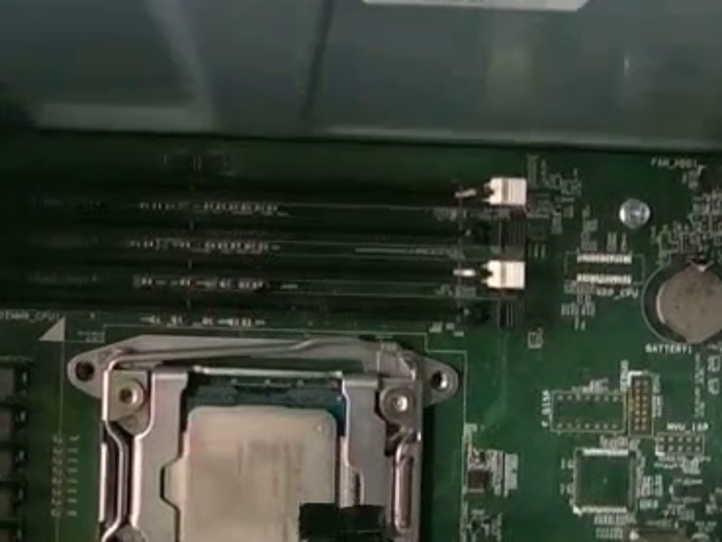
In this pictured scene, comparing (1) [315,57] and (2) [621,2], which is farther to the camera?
(1) [315,57]

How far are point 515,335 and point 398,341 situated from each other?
0.03 meters

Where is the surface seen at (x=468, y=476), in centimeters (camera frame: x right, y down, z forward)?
(2.8, 5.5, 21.2)

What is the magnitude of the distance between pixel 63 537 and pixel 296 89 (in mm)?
132

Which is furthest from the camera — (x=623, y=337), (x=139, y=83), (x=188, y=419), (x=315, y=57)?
(x=623, y=337)

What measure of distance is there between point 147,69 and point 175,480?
0.10m

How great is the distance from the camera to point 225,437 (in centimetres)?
19.7

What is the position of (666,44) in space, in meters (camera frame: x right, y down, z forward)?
(0.048, -0.036, 0.126)

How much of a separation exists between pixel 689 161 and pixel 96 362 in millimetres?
169

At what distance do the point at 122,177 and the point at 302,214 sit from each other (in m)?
0.05

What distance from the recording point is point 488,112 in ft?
0.59

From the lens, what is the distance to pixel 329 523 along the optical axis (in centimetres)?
14.5

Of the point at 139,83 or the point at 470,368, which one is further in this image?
the point at 470,368

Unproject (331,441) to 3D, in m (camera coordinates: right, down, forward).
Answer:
(-0.008, 0.043, 0.200)

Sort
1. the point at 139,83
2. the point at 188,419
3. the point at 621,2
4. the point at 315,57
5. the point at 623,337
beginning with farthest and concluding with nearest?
the point at 623,337 → the point at 188,419 → the point at 139,83 → the point at 315,57 → the point at 621,2

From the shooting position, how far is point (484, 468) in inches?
8.38

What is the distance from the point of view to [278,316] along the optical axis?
205 millimetres

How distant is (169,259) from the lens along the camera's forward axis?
0.20 m

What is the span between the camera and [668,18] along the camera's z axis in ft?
0.37

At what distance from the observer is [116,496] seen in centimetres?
19.8

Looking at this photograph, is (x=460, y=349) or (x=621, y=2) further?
(x=460, y=349)

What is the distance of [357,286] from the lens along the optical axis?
0.680 feet

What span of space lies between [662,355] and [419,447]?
0.07 metres
